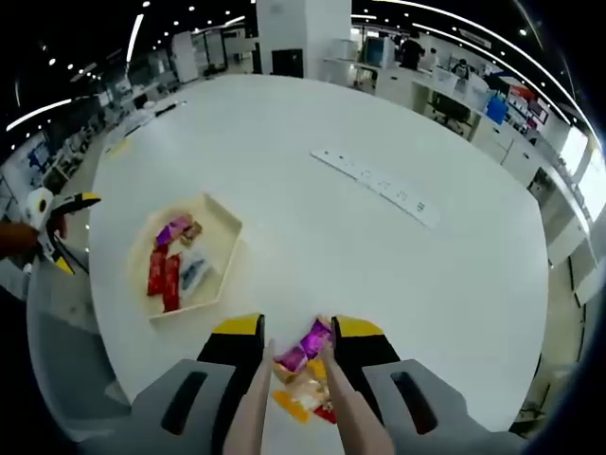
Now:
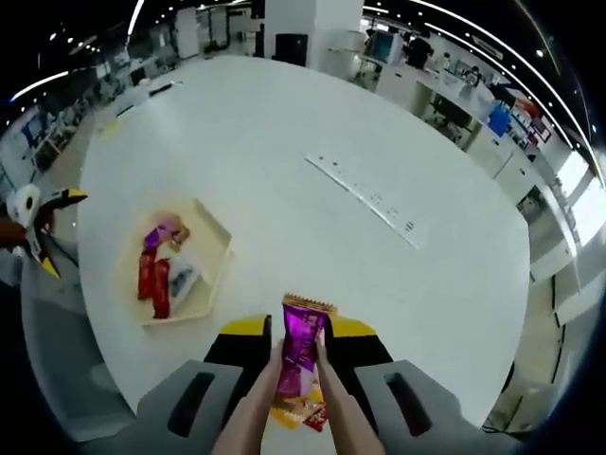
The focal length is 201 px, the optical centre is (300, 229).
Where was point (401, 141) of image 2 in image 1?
[403, 134]
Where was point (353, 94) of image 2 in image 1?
[352, 98]
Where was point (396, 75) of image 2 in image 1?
[392, 78]
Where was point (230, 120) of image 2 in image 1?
[236, 129]
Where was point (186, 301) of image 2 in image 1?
[195, 293]
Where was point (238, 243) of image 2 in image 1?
[248, 234]
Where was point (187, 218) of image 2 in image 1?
[198, 215]
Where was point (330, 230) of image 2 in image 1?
[341, 216]
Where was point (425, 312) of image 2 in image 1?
[448, 290]
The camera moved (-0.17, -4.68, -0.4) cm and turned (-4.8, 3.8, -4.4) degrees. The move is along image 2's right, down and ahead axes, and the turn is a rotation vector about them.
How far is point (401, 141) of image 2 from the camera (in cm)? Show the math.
Match in image 1: (403, 134)
Lens distortion: too large to triangulate
Depth by eye ≈ 50.6 cm
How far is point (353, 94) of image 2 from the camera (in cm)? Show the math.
Match in image 1: (352, 98)
Lens distortion: too large to triangulate
Depth by eye ≈ 67.4 cm
